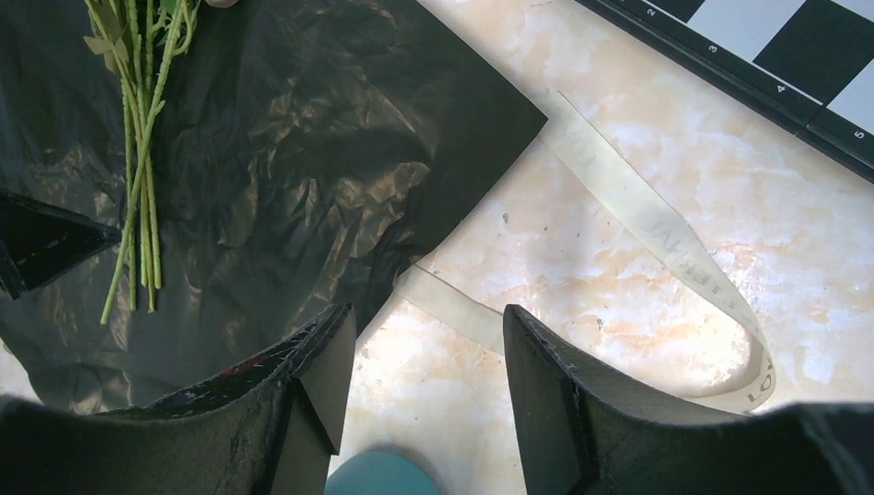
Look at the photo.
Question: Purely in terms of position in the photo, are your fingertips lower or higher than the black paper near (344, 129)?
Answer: Lower.

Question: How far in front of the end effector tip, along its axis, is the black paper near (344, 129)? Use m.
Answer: 0.191 m.

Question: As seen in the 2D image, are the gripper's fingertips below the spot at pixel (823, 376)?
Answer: No.

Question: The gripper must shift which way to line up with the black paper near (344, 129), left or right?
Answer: Left.

